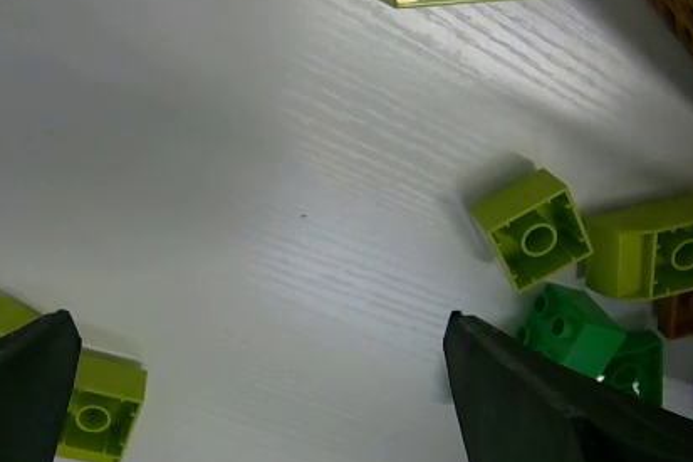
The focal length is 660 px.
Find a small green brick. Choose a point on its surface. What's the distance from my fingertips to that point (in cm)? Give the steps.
Where the fingertips would meet: pixel (258, 326), depth ≈ 14.9 cm
Small green brick: pixel (529, 219), depth ≈ 23.4 cm
Ahead = object depth - fingertip depth = 23.4 - 14.9 = 8.5 cm
Right of the fingertips ≈ 9.3 cm
Down from the fingertips ≈ -2.7 cm
Straight-line distance = √(ahead² + right² + down²) = √(8.5² + 9.3² + (-2.7)²) = 12.9 cm
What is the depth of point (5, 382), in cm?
11.3
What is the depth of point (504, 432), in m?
0.11
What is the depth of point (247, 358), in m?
0.27
